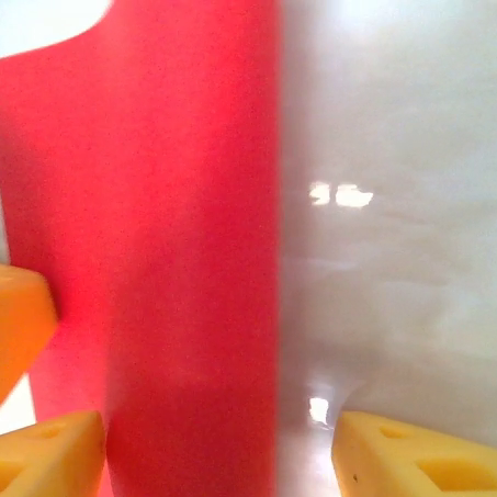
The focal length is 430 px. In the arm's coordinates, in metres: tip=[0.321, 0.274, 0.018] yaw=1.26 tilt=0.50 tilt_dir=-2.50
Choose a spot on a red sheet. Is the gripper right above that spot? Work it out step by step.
Red sheet: pixel (135, 126)
Where the gripper would land: (226, 426)
Offset right in the image ≈ -0.023 m
Offset up in the image ≈ 0.066 m
Image right, in the arm's axes = (cos(yaw), sin(yaw)) = (cos(1.26), sin(1.26)) = (0.306, 0.952)
Image up, in the arm's axes = (-sin(yaw), cos(yaw)) = (-0.952, 0.306)
Move = offset right × image right + offset up × image up = -0.023 × (0.306, 0.952) + 0.066 × (-0.952, 0.306) = (-0.070, -0.002) m
Goal = tip + move = (0.321, 0.274) + (-0.070, -0.002) = (0.251, 0.272) m
Distance to move = √((-0.070)² + (-0.002)²) = 0.070 m
Lined up (within 0.02 m)? 0.070 ≥ 0.02, so no
